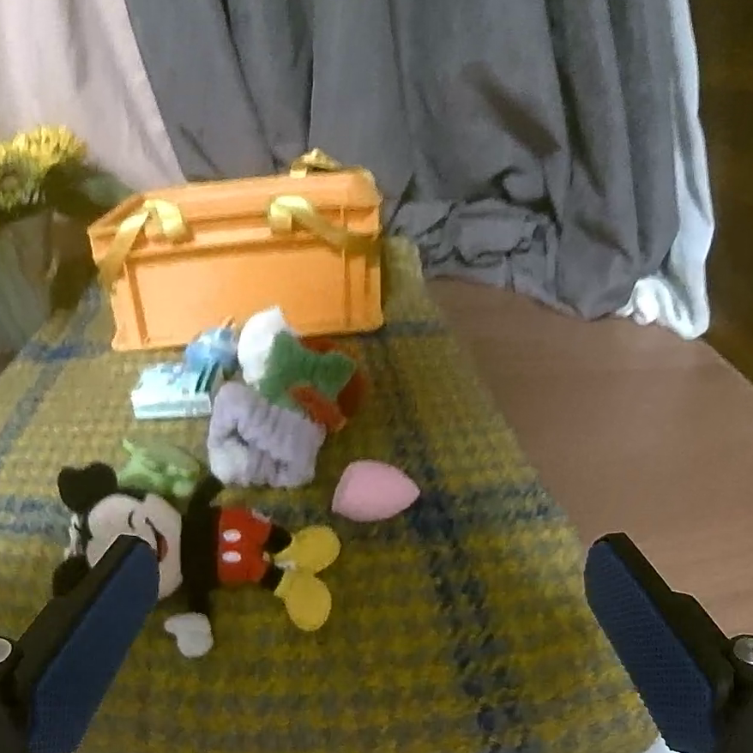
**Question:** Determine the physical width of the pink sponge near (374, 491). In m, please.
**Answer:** 0.047

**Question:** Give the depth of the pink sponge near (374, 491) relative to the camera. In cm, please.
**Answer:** 31.0

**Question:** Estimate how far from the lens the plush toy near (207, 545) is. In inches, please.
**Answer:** 10.3

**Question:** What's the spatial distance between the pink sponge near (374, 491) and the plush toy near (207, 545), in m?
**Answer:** 0.103

